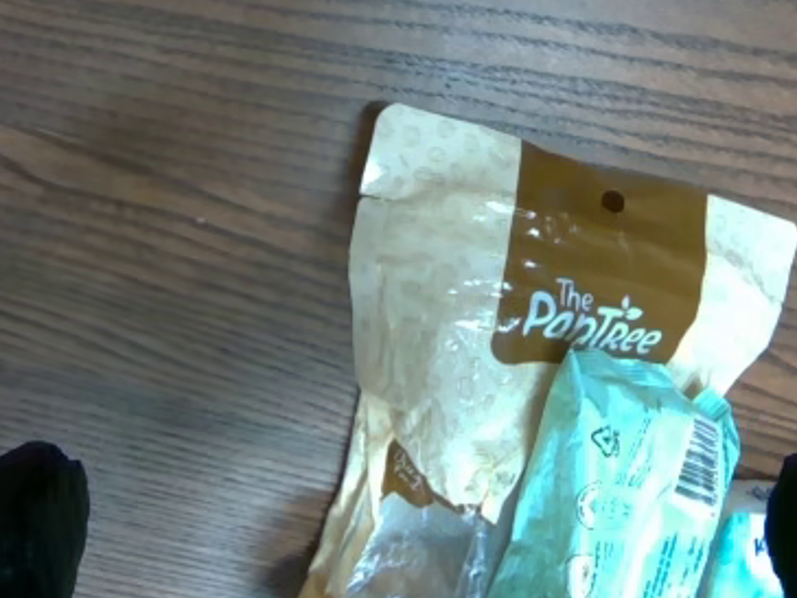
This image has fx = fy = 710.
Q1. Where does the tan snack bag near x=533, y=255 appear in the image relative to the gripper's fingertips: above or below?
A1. above

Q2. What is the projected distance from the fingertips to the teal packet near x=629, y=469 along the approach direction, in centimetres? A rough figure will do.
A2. ~8 centimetres

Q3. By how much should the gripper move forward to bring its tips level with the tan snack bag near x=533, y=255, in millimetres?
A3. ~107 millimetres

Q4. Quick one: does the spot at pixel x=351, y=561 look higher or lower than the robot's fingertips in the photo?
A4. lower

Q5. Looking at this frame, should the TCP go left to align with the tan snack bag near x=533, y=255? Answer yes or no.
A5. no

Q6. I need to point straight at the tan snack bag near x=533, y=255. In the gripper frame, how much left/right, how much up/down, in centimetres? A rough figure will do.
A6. 3 centimetres right; 2 centimetres down

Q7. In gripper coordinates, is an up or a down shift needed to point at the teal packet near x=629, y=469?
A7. down

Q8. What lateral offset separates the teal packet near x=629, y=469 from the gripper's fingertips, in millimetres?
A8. 60 millimetres right

